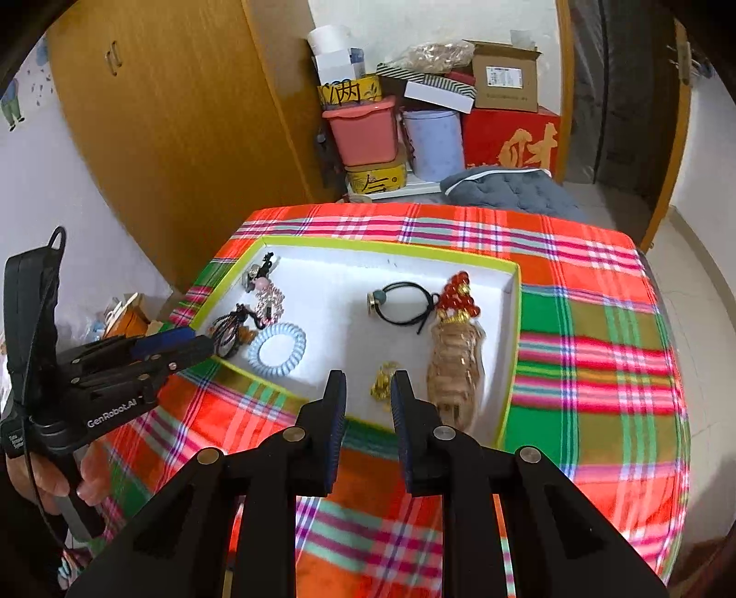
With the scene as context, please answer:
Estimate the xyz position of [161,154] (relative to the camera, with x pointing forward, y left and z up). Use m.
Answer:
(0.561, 0.587, 0.443)

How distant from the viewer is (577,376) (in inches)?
6.71

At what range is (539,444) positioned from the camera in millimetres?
150

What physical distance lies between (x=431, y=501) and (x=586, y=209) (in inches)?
60.64

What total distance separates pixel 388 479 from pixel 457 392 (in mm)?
81

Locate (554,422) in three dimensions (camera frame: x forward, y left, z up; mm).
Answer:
(156, -133, -80)

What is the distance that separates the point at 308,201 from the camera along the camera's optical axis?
28.28 inches

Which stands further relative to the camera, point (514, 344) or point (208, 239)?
point (208, 239)

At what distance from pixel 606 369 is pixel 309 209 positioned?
1.319 feet

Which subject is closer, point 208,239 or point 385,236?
point 385,236

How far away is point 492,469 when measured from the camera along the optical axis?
67 mm

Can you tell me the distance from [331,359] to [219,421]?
11.6 cm

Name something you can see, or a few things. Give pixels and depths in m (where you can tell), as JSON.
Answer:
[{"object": "black hair elastic", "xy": [405, 301], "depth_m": 0.247}, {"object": "small gold trinket", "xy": [384, 380]}, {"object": "long clear hair clip", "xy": [456, 368]}]

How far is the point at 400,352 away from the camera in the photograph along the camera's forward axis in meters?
0.218

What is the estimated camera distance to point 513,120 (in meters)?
0.730

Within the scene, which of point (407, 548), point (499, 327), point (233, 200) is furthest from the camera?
point (233, 200)

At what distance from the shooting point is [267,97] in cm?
47.8

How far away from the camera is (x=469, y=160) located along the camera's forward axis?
88.1 cm
